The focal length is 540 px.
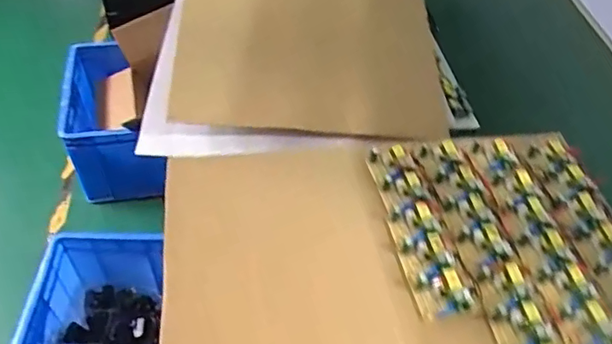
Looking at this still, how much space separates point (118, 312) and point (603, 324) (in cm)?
108.3

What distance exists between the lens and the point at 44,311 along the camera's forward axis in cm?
115.4

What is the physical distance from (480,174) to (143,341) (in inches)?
37.31

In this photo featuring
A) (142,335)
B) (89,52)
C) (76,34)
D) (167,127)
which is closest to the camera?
(167,127)

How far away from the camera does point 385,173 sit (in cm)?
51.0

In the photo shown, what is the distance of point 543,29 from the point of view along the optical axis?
1852mm

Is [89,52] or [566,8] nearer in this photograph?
[89,52]

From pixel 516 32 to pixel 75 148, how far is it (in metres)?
1.43

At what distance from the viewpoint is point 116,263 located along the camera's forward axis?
123.8cm

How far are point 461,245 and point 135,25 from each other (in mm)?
1269

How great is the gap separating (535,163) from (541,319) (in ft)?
0.63

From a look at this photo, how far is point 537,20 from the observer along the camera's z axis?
1.84 metres

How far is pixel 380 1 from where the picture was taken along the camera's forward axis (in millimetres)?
877

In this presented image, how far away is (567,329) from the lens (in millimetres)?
419

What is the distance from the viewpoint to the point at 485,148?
546mm

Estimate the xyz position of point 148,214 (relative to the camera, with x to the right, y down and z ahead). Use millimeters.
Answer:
(-468, 126, 1611)

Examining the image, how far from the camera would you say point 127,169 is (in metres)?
1.46

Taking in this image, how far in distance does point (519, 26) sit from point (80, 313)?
1590mm

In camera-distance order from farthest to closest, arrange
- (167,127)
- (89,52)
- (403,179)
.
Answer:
1. (89,52)
2. (167,127)
3. (403,179)

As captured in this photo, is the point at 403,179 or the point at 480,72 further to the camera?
the point at 480,72

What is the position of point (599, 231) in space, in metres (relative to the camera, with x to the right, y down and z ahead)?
(0.259, 0.052, 0.479)

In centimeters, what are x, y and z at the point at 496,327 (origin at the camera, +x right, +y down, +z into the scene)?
(14.7, 12.0, 41.9)

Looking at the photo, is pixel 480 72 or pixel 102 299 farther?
pixel 480 72
